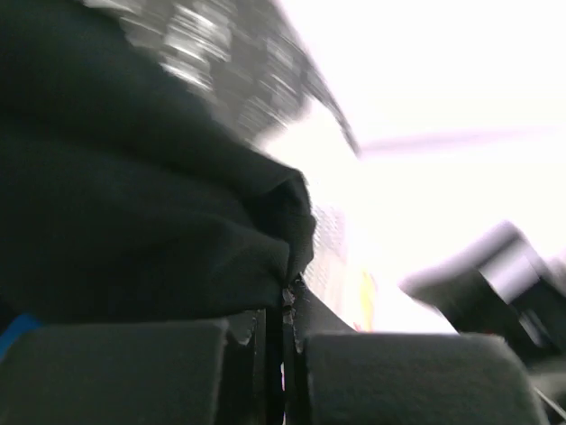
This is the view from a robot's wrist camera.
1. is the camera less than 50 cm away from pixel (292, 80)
No.
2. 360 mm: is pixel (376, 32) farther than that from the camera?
Yes.
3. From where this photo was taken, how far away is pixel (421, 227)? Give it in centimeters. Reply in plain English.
The z-distance from the camera to pixel (421, 227) is 90.8 cm.
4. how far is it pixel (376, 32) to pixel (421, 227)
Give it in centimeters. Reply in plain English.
The straight-line distance between pixel (376, 32) and pixel (421, 227) is 48.6 cm.
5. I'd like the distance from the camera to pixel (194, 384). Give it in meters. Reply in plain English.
Relative to the camera, pixel (194, 384) sits at a depth of 0.031 m.
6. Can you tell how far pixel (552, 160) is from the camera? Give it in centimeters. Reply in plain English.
In this image, the depth of pixel (552, 160) is roughly 81.6 cm.
